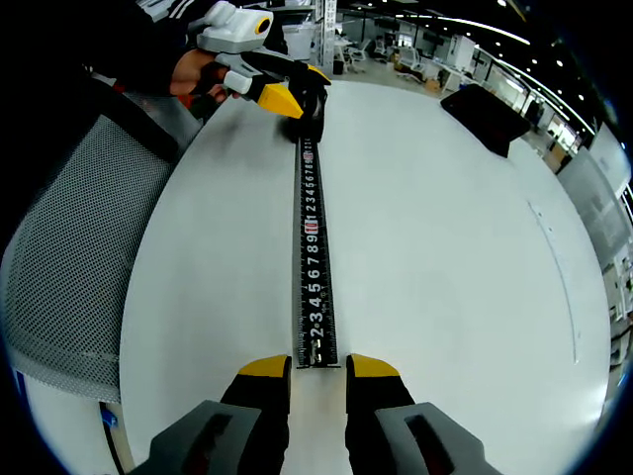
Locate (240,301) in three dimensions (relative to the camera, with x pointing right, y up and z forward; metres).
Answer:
(-0.058, -0.037, 0.145)

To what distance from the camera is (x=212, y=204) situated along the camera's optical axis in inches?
7.58

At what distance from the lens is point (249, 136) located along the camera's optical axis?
0.26m

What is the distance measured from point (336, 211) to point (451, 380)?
0.578ft

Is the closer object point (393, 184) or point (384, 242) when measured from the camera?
point (384, 242)

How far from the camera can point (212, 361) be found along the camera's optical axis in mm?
122

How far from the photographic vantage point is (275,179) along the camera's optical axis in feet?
0.68

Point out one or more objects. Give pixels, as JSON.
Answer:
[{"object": "mesh chair", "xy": [80, 287]}]

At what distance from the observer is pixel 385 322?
0.459 feet

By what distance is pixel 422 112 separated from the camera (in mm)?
326

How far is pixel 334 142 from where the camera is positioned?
0.25 m

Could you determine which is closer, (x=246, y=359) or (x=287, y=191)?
(x=246, y=359)

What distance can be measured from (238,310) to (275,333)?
3.3 centimetres

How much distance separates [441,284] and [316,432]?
0.15 meters

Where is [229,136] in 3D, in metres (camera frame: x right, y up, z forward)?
(-0.136, 0.177, 0.264)

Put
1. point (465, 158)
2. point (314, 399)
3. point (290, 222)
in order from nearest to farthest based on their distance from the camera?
point (314, 399), point (290, 222), point (465, 158)

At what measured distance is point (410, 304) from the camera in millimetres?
146

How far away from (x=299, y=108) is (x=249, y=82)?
5.9cm
